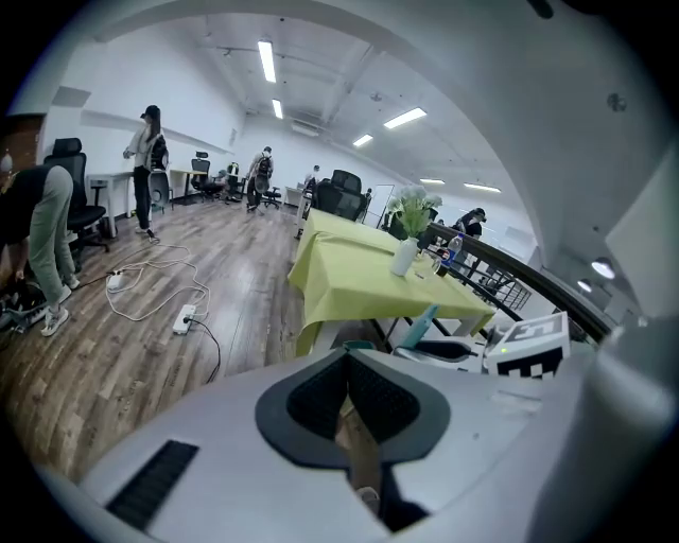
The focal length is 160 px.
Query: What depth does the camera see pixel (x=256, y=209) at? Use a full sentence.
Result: Pixel (x=256, y=209) has a depth from the camera of 387 centimeters.
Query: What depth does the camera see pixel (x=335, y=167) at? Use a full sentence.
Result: Pixel (x=335, y=167) has a depth from the camera of 511 centimeters.
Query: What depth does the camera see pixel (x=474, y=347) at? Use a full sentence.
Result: Pixel (x=474, y=347) has a depth from the camera of 15 centimeters.
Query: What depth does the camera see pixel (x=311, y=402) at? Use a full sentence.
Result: Pixel (x=311, y=402) has a depth from the camera of 7 centimeters.
